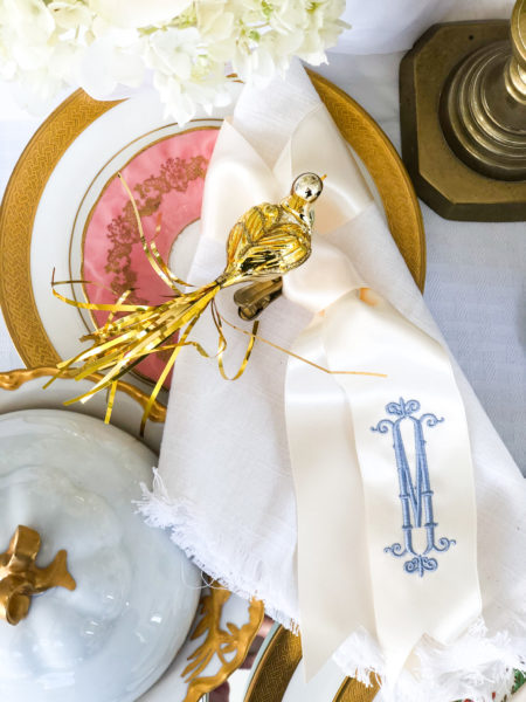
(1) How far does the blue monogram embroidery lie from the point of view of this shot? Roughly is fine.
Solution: 563 millimetres
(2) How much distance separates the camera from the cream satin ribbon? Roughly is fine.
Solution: 570 millimetres
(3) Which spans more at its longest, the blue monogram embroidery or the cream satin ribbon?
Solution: The cream satin ribbon
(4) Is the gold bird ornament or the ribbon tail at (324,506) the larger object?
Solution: The ribbon tail
